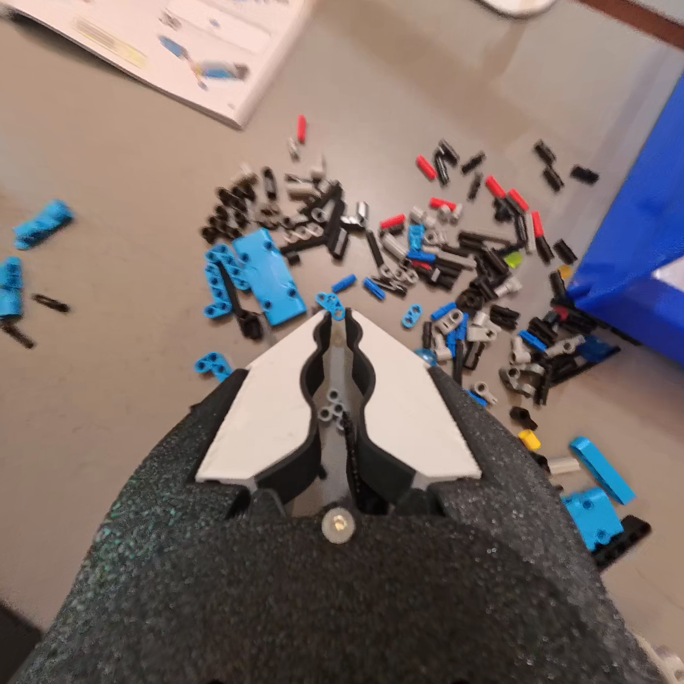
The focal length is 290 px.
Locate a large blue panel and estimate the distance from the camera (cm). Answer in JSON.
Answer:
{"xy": [268, 274], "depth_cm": 17.0}

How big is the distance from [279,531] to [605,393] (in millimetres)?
202

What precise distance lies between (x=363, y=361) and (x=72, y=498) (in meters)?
0.19

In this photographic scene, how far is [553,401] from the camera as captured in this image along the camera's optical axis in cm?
16.8

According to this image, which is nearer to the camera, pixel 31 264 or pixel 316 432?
pixel 316 432

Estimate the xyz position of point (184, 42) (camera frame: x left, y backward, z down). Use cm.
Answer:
(10.5, -19.1, -19.9)

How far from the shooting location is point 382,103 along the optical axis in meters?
0.19

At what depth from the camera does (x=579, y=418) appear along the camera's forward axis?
0.17 meters

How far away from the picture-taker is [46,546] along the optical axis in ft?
0.52

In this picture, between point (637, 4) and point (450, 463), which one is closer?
point (450, 463)

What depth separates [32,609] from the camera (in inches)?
6.11

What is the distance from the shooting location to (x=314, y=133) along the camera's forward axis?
0.19 meters

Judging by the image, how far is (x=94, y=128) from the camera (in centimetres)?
18.8

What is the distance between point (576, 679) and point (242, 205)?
0.21 m

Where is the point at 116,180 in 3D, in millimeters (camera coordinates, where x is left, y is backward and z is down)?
(145, -184, -104)

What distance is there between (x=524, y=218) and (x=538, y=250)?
0.02 meters

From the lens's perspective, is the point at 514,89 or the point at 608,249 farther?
the point at 514,89

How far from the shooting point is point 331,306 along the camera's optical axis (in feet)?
0.56

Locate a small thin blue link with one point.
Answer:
(333, 302)
